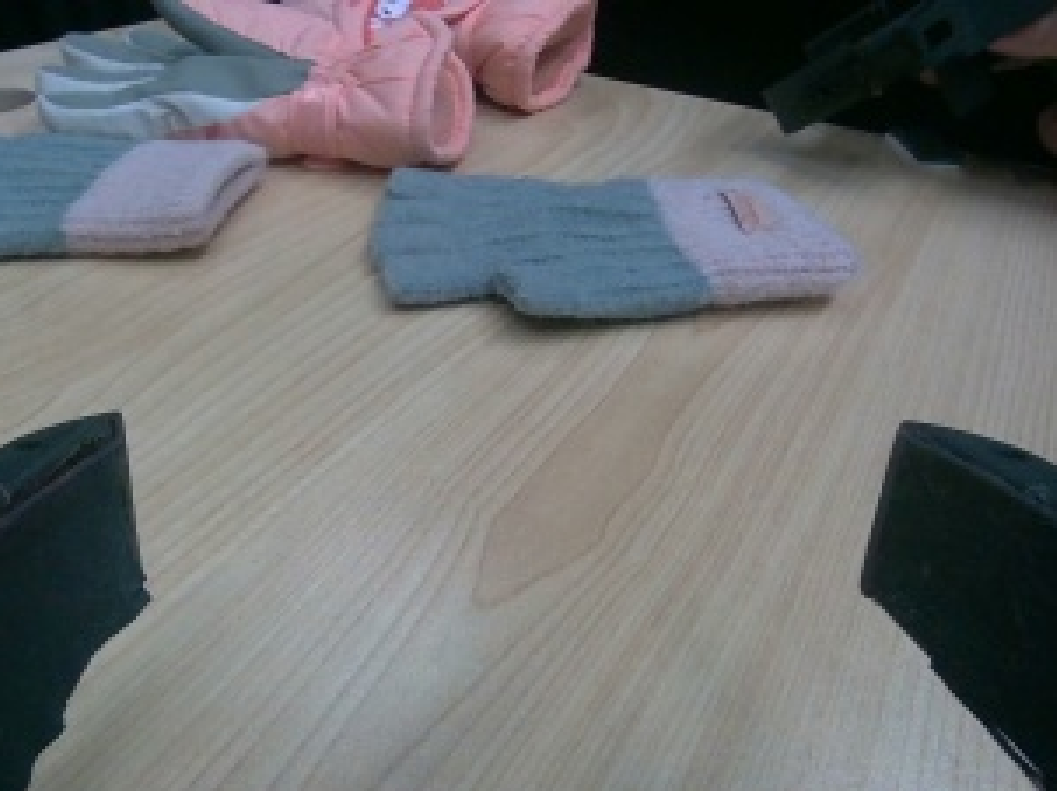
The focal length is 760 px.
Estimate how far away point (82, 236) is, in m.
0.26
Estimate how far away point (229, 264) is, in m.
0.27
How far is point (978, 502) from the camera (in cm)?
7.5
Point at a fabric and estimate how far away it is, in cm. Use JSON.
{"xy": [278, 78], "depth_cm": 32.5}
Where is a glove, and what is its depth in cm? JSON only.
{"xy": [628, 250], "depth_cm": 25.7}
